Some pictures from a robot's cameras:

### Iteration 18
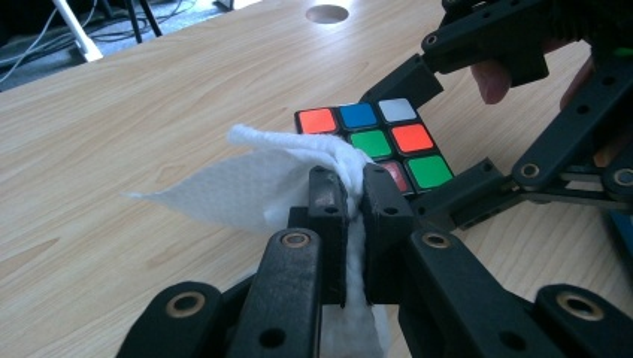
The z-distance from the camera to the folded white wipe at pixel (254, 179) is 11.5 cm.

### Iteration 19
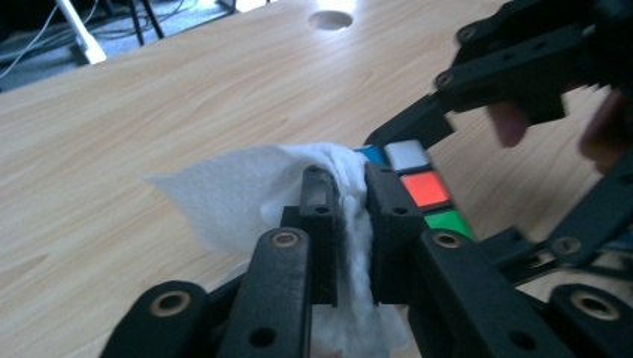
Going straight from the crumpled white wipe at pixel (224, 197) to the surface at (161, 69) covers 23.9 cm.
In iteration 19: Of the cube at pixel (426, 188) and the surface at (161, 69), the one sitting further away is the surface at (161, 69).
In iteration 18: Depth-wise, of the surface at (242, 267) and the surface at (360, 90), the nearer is the surface at (242, 267).
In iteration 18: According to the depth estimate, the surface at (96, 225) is 19.9 cm from the camera.
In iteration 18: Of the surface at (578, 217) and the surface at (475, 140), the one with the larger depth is the surface at (475, 140).
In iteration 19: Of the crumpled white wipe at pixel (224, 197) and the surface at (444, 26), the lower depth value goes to the crumpled white wipe at pixel (224, 197).
